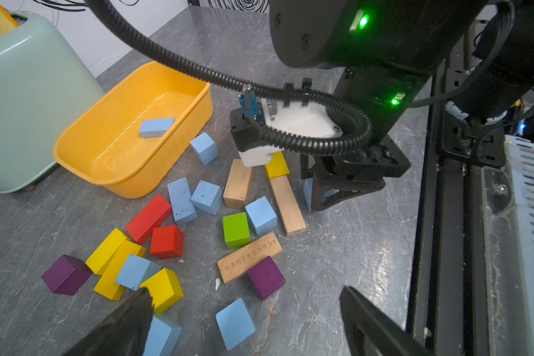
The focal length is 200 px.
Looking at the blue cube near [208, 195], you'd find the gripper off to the right in this shot.
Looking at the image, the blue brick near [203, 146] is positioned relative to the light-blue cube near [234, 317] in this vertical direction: up.
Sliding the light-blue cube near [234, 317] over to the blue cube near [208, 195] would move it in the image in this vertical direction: up.
